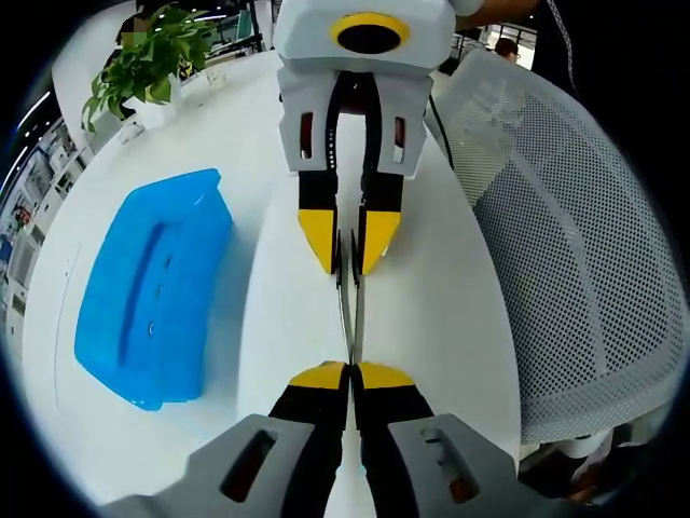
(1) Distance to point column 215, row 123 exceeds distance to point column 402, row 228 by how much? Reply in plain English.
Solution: Behind point column 402, row 228, at a greater camera distance, sits point column 215, row 123, by 12.1cm.
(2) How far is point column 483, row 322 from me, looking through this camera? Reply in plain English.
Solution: Seen from the camera, point column 483, row 322 lies at a depth of 14.1cm.
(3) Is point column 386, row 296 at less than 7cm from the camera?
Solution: no
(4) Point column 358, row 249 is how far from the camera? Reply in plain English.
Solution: In this image, the depth of point column 358, row 249 is roughly 14.7cm.
